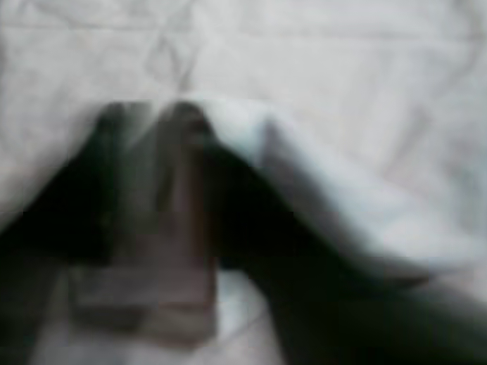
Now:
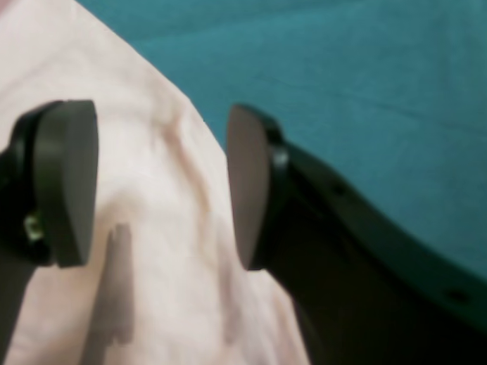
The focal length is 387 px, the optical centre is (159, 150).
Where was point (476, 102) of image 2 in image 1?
out of view
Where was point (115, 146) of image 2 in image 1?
[393, 4]
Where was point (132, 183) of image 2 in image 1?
[404, 26]
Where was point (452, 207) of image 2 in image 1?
out of view
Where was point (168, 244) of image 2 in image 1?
[429, 65]
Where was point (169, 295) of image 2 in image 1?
[429, 96]
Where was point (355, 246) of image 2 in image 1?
on the gripper
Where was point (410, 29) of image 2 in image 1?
out of view
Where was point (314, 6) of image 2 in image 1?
out of view
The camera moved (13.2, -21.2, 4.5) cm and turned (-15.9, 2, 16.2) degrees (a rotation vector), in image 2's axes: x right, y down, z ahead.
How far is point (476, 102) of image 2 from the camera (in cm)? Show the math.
Same point in image 1: out of view, so can't triangulate
Depth ≈ 17.7 cm
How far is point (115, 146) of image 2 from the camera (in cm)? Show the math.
Same point in image 1: (393, 4)
Lens distortion: small
With the camera's turn undone = (393, 4) rotated by (15.9, -2, -16.2) degrees = (343, -204)
Disparity in y = -204 - 146 = -350 px
Pixels from centre = -204 - 150 = -354 px
Depth = (focal length × move down - pixels from centre × move ahead) / disparity = (387 × (-21.2) - (-354) × 4.5) / (-350) = (-8204.4 - (-1593)) / (-350) = -6611.4 / (-350) = 18.9 cm
